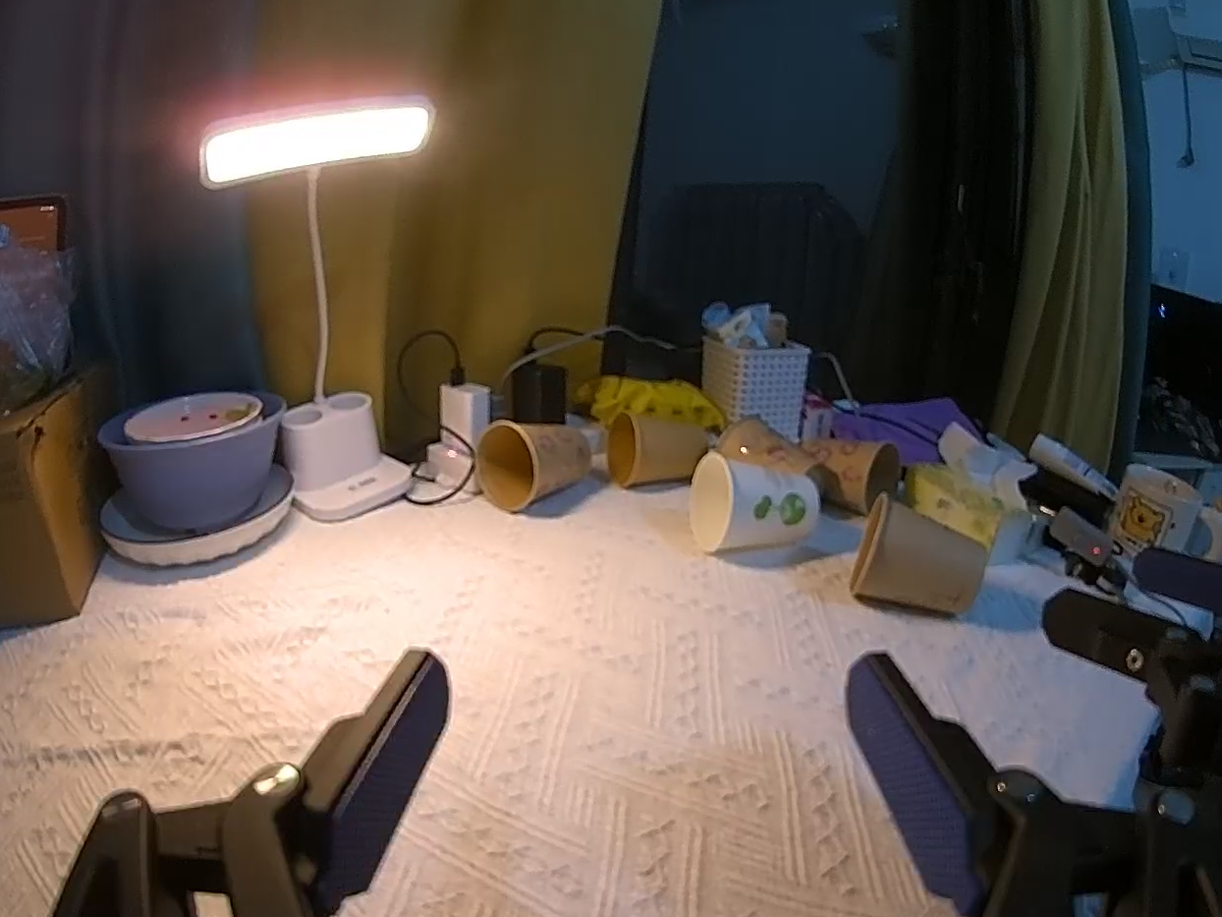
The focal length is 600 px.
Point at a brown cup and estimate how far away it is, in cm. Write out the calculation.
Pixel: (524, 460)
Opposite edges: (477, 464), (588, 472)
Size in pixels = √((588 − 477)² + (472 − 464)²) = 111 px
Real size ≈ 9.5 cm
Depth = focal length × real size / size in pixels = 600 × 9.5 / 111 = 51.4 cm
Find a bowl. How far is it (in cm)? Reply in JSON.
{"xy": [201, 483], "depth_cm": 33.4}
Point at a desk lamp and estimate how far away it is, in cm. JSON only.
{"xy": [343, 478], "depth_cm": 46.7}
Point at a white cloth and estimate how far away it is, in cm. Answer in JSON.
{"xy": [648, 908], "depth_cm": 18.3}
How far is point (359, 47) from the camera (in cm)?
32.5
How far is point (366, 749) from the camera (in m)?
0.081
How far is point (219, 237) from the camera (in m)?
0.353
